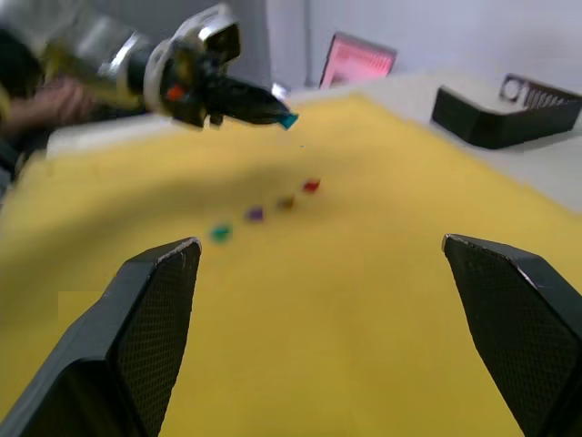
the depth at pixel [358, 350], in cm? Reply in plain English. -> From the lens, pixel [358, 350] is about 22.1 cm away.
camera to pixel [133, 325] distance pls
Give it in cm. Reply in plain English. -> Relative to the camera, pixel [133, 325] sits at a depth of 6.2 cm.
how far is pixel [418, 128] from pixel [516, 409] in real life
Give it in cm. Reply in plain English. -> The segment joining pixel [516, 409] and pixel [418, 128] has a length of 46.5 cm.
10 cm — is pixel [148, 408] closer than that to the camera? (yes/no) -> Yes.
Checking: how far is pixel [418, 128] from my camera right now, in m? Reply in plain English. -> In camera coordinates, pixel [418, 128] has a depth of 0.488 m.
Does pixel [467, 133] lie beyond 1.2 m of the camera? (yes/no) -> No.
